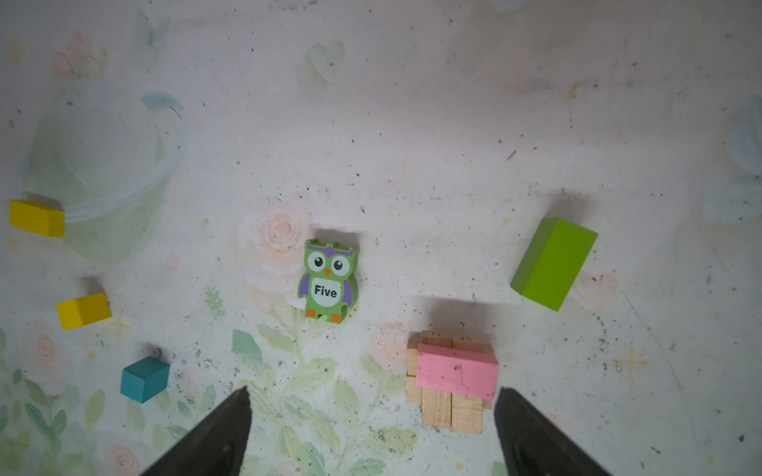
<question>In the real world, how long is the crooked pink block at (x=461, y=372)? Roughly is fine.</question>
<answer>2 inches.</answer>
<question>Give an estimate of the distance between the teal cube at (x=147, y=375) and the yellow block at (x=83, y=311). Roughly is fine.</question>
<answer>4 inches.</answer>
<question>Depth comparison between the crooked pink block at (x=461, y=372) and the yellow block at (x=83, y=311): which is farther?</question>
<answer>The yellow block.</answer>
